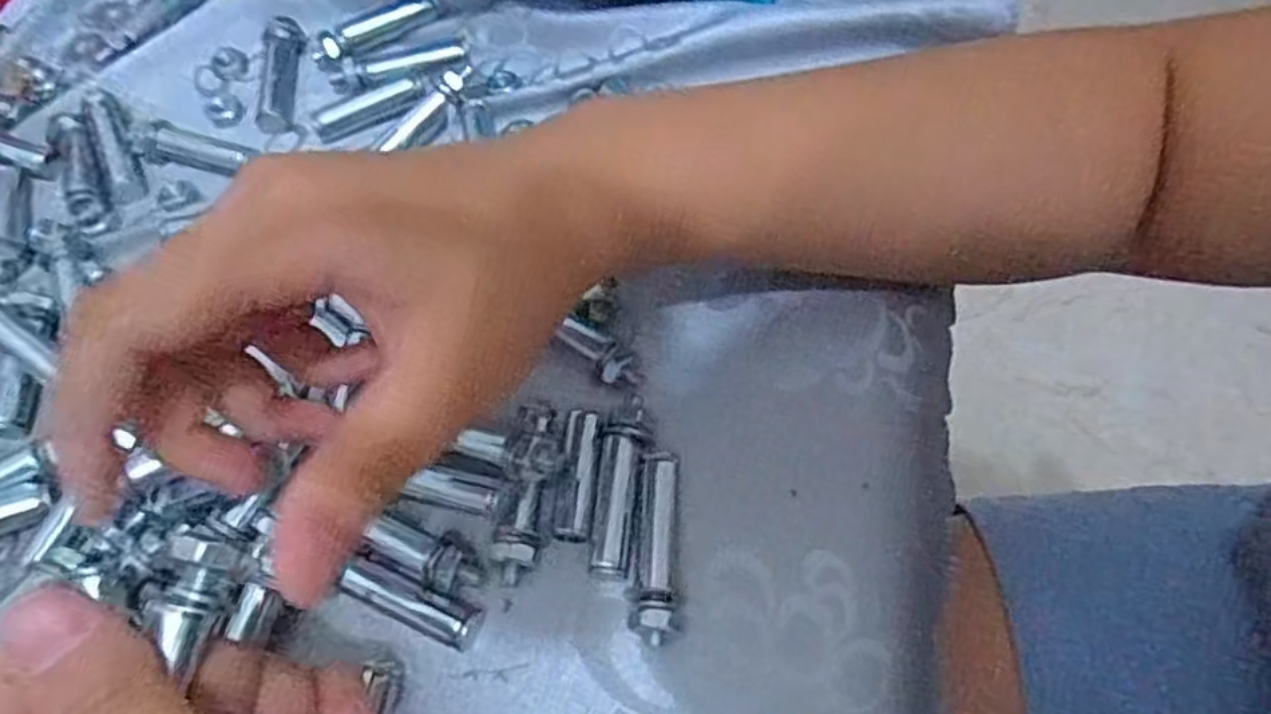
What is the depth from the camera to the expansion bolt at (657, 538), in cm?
23.7
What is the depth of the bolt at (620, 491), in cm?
24.6
